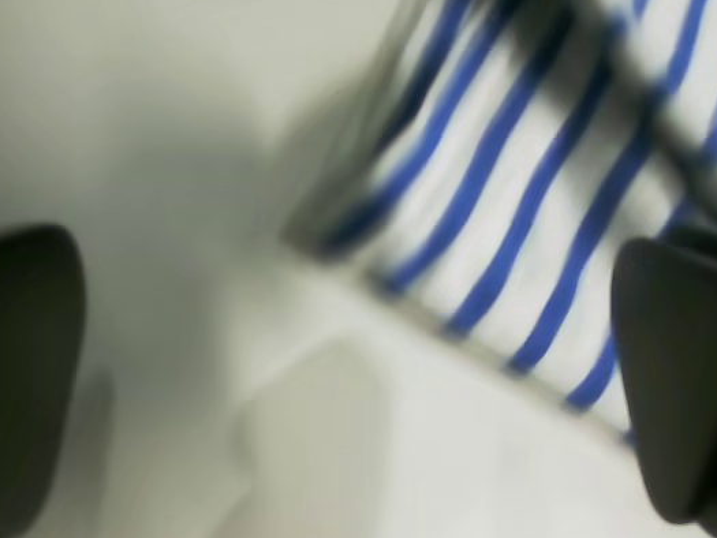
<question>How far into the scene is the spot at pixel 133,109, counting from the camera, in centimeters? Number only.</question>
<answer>16.6</answer>
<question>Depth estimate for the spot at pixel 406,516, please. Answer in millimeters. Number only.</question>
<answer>157</answer>
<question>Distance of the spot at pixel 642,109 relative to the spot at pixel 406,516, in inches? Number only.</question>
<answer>4.8</answer>
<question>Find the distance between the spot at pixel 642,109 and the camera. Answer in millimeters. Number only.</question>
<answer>197</answer>
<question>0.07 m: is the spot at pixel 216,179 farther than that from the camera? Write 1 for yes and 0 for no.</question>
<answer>1</answer>
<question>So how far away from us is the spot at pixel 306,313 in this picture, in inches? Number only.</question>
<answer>6.4</answer>
